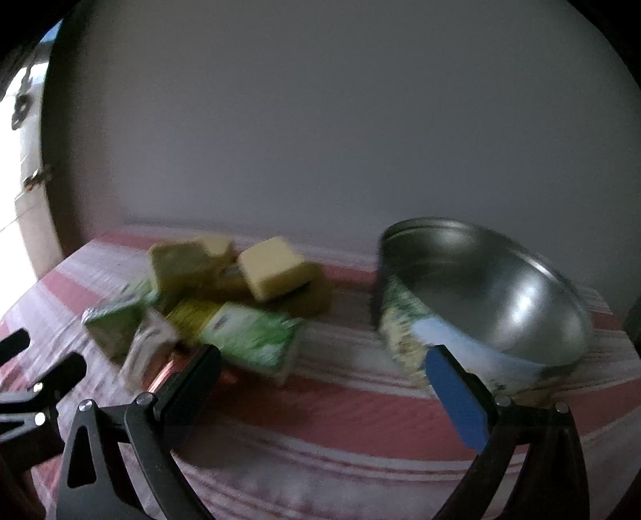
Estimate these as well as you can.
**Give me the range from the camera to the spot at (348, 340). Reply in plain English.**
About 212 millimetres.

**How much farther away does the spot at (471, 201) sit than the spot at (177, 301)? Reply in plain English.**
The spot at (471, 201) is farther by 74 millimetres.

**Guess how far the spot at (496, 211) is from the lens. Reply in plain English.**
About 274 millimetres.

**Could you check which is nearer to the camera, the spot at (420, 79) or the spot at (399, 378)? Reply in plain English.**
The spot at (399, 378) is in front.

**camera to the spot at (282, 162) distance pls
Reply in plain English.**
Looks like 324 millimetres.

